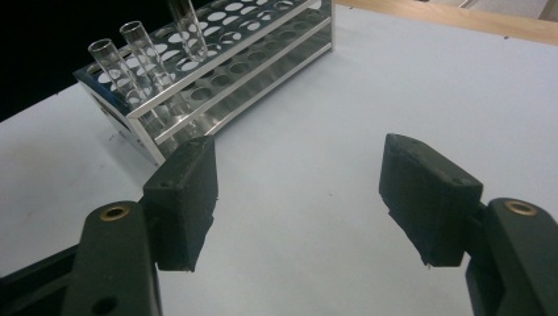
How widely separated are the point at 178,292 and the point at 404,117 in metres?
0.228

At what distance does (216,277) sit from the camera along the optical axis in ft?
0.612

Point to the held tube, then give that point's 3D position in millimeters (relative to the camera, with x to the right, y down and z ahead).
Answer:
(183, 25), at (-73, -101, 218)

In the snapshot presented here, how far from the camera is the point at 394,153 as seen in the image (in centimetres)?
9.3

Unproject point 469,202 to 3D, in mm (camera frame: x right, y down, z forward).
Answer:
(47, 11, 70)

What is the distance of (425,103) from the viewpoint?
0.870 feet

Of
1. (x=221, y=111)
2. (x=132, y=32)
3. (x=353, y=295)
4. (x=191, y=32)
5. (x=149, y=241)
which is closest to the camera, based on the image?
(x=149, y=241)

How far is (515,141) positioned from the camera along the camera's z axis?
0.732 feet

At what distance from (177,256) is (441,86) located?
29.1 cm

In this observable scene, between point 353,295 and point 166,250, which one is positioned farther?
point 353,295

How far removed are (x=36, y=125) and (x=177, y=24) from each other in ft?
0.786

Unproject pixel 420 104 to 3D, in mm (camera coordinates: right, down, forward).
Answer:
(132, -49, 265)

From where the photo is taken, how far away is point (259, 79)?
0.286 meters

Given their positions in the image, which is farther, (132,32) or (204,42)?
(204,42)

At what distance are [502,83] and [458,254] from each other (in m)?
0.270

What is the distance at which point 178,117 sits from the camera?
9.14 inches

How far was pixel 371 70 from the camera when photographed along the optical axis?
31.1cm

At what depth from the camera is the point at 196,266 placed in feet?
0.632
